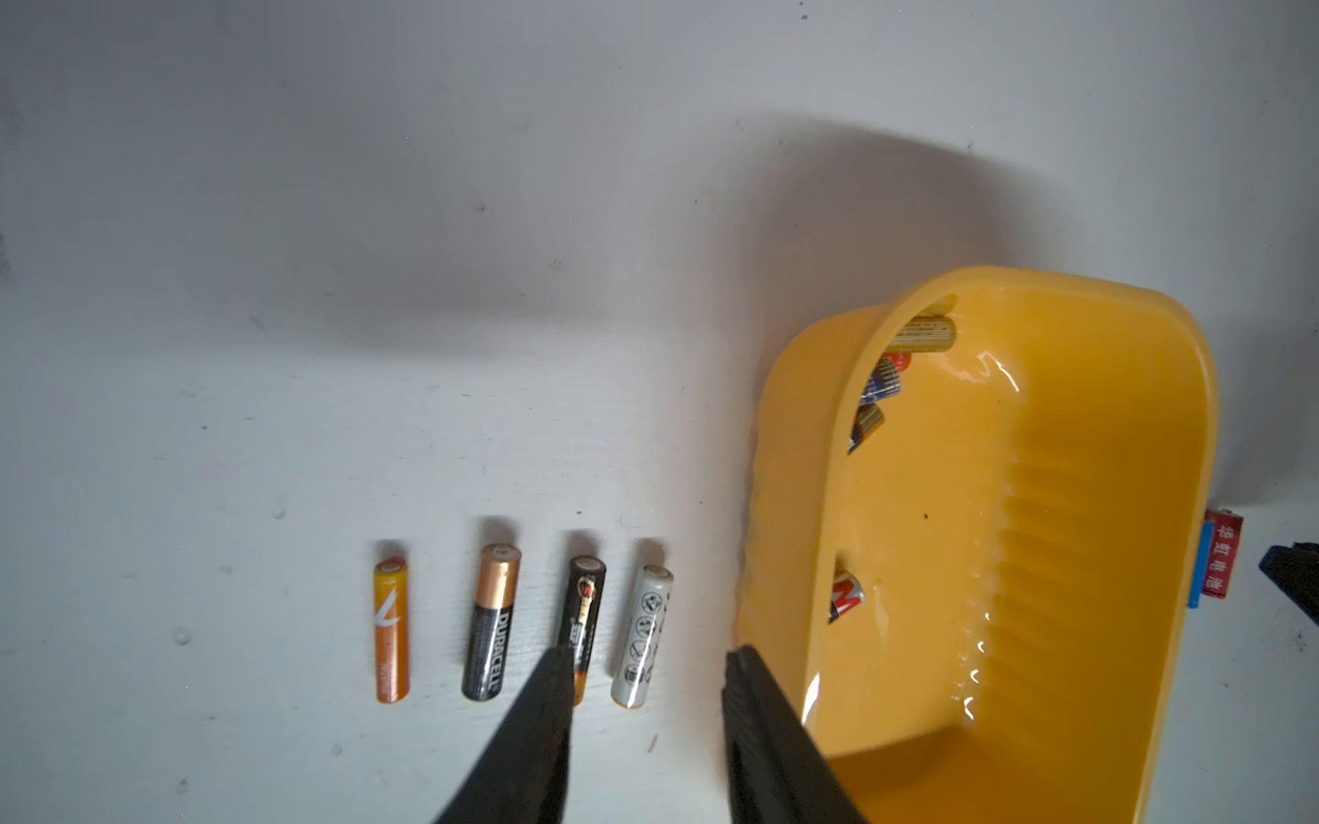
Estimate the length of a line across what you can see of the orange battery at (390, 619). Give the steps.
Actual span: about 4.6 cm
Endpoints: (390, 557), (392, 702)
Span in the image = sqrt((392 - 390)^2 + (702 - 557)^2) = 145 px
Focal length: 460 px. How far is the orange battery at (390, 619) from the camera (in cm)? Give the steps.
Depth = focal length * actual span / span in the image = 460 * 4.6 / 145 = 14.6 cm
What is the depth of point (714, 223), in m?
0.174
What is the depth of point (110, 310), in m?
0.130
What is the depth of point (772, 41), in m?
0.173
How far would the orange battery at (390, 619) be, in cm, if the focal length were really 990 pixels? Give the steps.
Depth = focal length * actual span / span in the image = 990 * 4.6 / 145 = 31.4 cm
